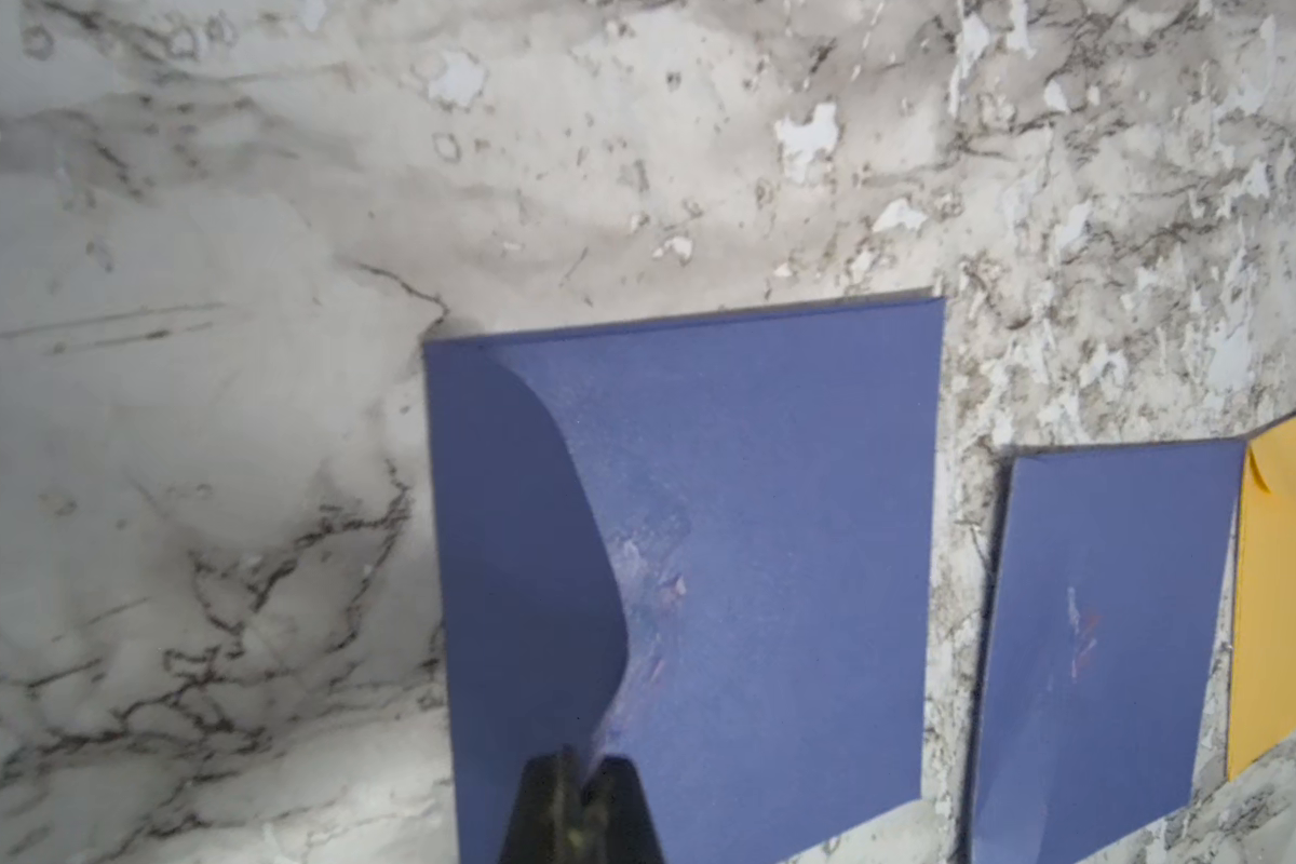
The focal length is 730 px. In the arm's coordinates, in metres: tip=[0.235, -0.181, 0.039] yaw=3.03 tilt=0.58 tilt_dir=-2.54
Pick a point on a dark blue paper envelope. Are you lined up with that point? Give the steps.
Dark blue paper envelope: at (687, 477)
Where the gripper would land: (490, 686)
Error right in the picture ~ 0.038 m
Error up in the picture ~ 0.029 m
Picture right, in the arm's axes = (cos(yaw), sin(yaw)) = (cos(3.03), sin(3.03)) = (-0.994, 0.111)
Picture up, in the arm's axes = (-sin(yaw), cos(yaw)) = (-0.111, -0.994)
Move = error right * picture right + error up * picture up = 0.038 * (-0.994, 0.111) + 0.029 * (-0.111, -0.994) = (-0.041, -0.025) m
Goal = tip + move = (0.235, -0.181) + (-0.041, -0.025) = (0.194, -0.206) m
Length of the move = sqrt((-0.041)**2 + (-0.025)**2) = 0.048 m
Lined up (within 0.02 m)? 0.048 >= 0.02, so no
